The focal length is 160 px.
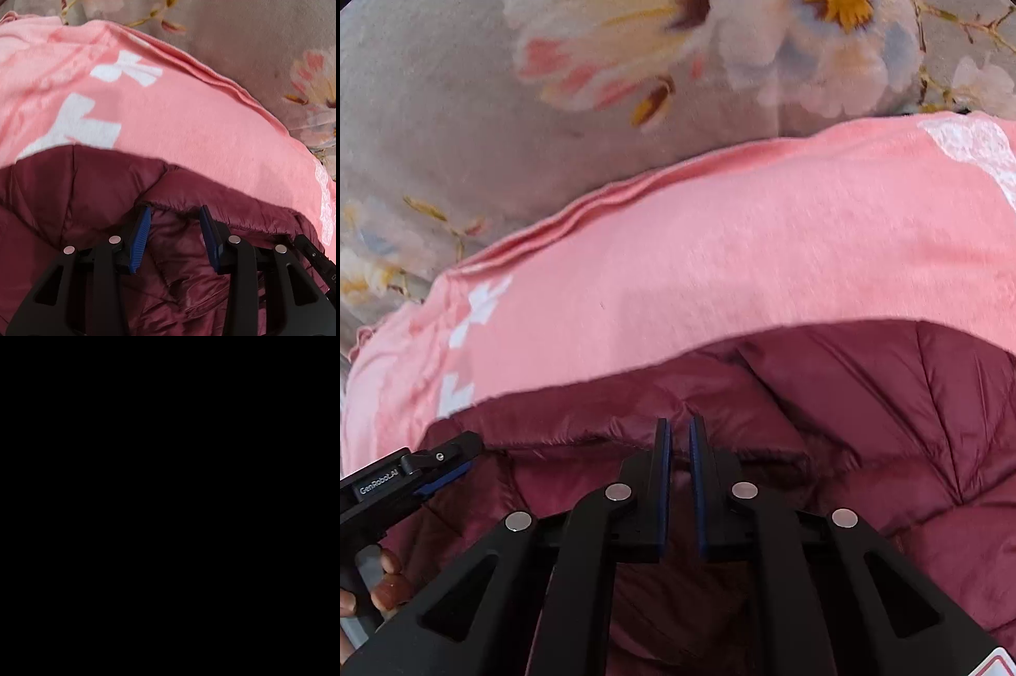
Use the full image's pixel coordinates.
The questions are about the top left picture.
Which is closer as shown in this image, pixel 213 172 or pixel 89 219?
pixel 89 219

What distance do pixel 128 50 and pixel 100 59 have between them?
5.9 cm

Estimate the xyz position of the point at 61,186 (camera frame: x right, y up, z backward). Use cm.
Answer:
(-8.0, -1.3, -9.9)

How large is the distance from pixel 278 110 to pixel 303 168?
137mm

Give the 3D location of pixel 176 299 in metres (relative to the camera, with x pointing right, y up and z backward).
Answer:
(0.005, -0.104, -0.094)

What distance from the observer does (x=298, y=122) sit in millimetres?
268

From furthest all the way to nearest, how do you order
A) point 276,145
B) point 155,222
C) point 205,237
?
point 276,145 > point 155,222 > point 205,237

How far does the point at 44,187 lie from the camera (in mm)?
94

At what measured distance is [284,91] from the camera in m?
0.214

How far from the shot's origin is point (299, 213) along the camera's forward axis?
18.0cm

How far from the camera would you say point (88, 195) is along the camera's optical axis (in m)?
0.104

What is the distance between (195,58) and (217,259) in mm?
298

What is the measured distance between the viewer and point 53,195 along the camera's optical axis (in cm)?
9.5

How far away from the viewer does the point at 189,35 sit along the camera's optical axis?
7.62 inches

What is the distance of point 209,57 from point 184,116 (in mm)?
139

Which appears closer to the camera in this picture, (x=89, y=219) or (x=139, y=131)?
(x=89, y=219)

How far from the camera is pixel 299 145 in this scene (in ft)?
1.070
